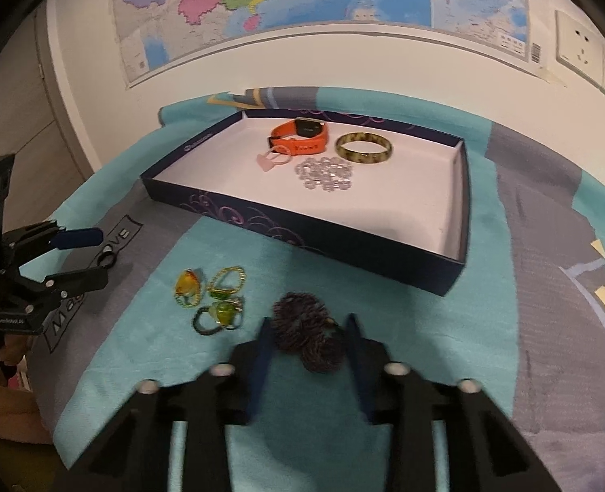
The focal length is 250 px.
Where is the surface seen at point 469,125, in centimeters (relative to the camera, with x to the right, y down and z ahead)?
(21.8, -16.4, 24.5)

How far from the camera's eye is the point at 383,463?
0.07m

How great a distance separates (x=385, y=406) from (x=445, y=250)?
124mm

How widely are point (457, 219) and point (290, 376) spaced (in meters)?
0.15

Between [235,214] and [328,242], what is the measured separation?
7.4cm

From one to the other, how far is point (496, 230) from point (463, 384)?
157 mm

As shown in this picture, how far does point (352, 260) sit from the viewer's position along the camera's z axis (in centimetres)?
14.7

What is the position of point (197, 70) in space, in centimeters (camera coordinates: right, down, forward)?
(-22.0, -37.4, 39.2)

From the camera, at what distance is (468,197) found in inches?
5.57

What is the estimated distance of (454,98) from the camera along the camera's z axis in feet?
0.81

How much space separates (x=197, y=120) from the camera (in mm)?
456

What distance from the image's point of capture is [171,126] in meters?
0.47

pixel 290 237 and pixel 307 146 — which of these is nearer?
pixel 290 237

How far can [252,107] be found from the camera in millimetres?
394

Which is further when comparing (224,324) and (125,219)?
(125,219)

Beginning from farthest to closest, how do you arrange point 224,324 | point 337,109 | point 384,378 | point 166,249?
point 337,109, point 166,249, point 224,324, point 384,378

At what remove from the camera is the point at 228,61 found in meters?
0.36

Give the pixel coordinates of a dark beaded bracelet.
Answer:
(308,335)
